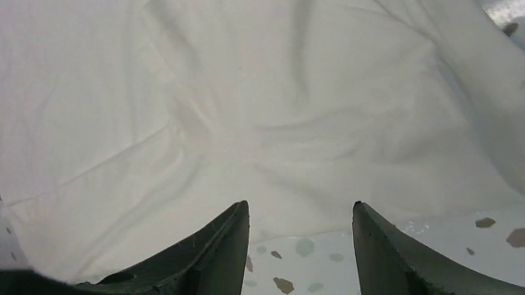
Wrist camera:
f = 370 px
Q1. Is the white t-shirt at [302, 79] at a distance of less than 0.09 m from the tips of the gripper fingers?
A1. no

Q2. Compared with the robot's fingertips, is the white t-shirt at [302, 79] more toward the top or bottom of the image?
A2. top

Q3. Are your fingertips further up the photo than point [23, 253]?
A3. yes

